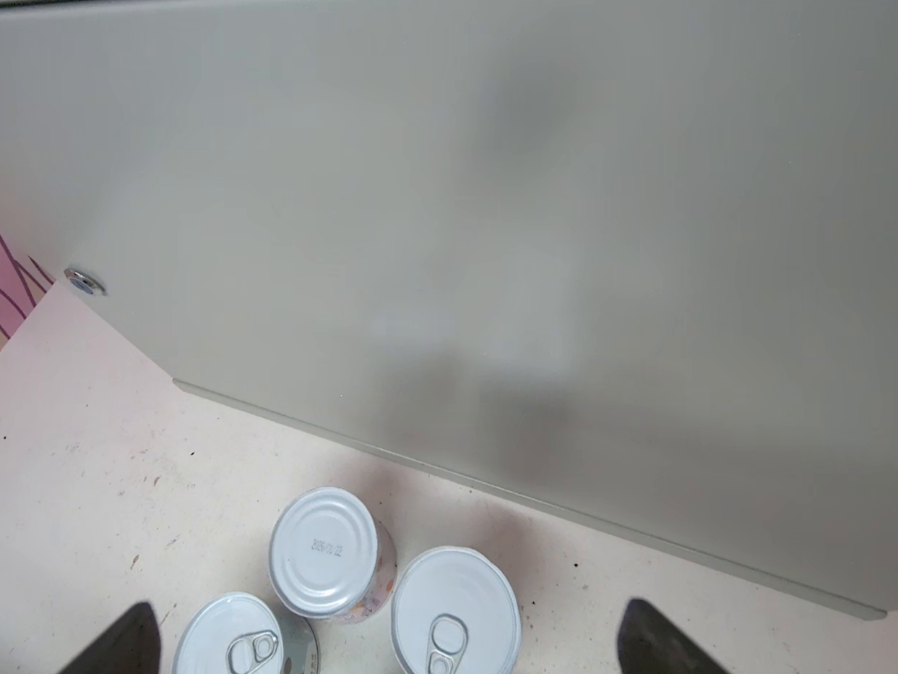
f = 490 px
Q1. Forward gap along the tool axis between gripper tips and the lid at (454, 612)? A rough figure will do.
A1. ~12 cm

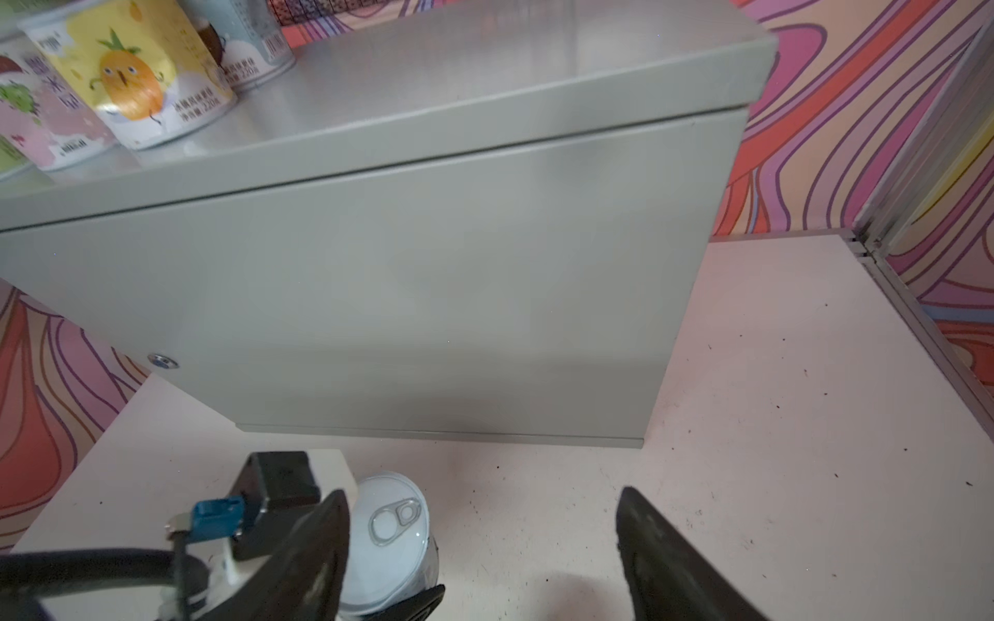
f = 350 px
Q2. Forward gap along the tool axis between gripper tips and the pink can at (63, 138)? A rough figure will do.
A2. ~18 cm

